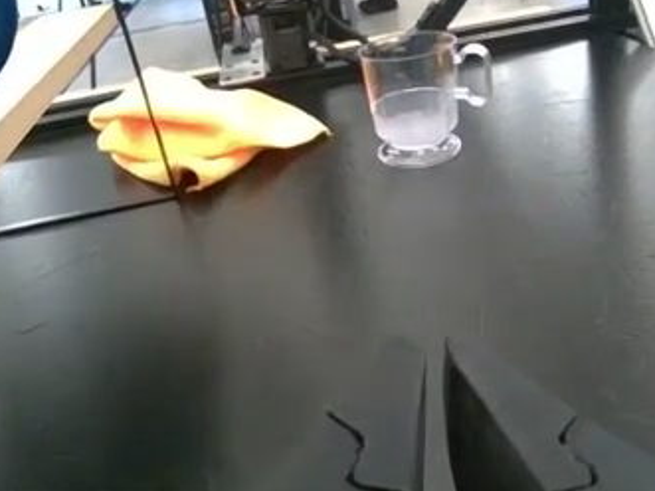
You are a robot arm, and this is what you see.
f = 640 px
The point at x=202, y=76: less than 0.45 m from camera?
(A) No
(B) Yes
(A) No

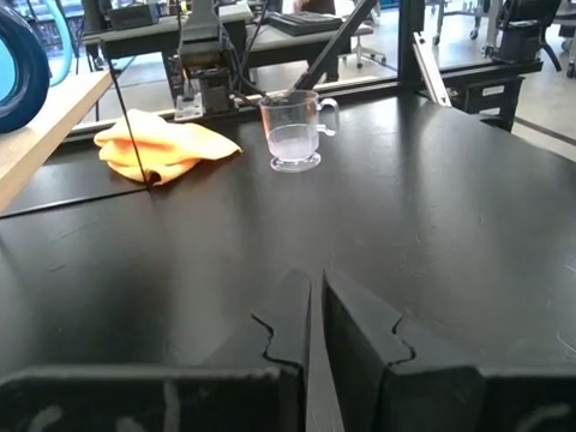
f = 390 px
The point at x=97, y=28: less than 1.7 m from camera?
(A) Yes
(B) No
(A) Yes

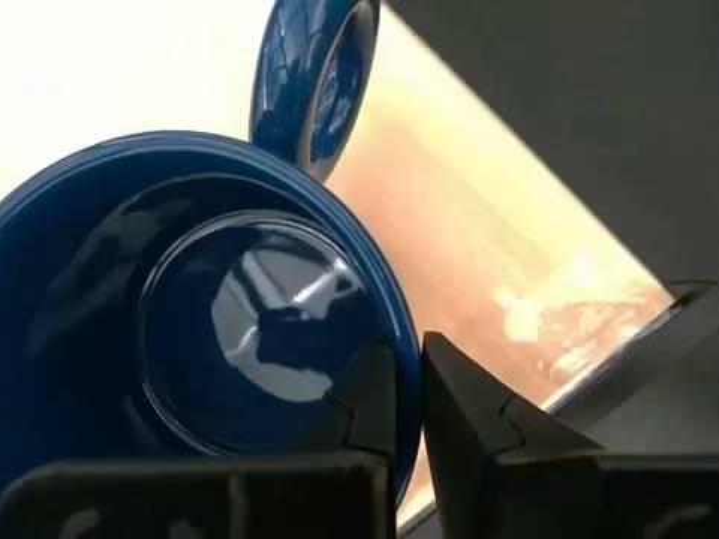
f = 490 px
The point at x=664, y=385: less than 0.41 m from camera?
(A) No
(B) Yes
(B) Yes

